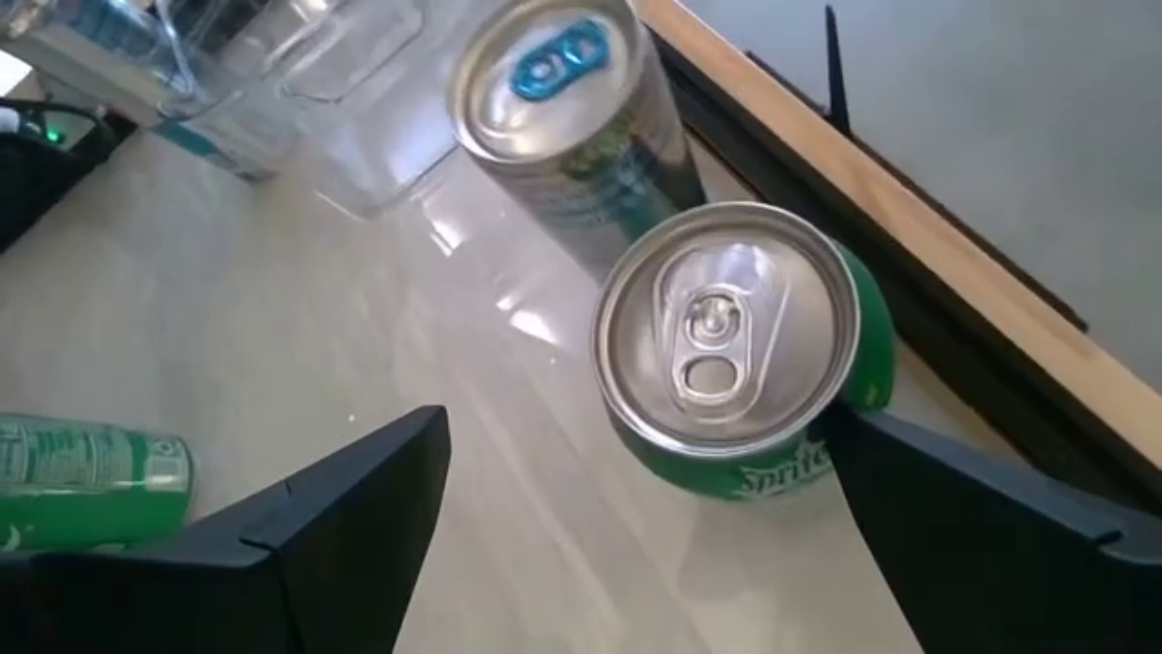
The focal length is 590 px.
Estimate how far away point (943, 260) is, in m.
0.211
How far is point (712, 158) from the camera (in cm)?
27.0
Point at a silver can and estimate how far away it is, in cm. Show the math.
Pixel: (567, 120)
Edge pixels: (499, 183), (657, 65)
Apparent size = sqrt((657 - 499)^2 + (183 - 65)^2) = 197 px
Actual size: about 4.6 cm
Distance from the camera = focal length * actual size / apparent size = 590 * 4.6 / 197 = 13.8 cm
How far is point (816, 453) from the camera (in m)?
0.115
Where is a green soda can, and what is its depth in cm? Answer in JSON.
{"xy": [95, 478], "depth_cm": 26.8}
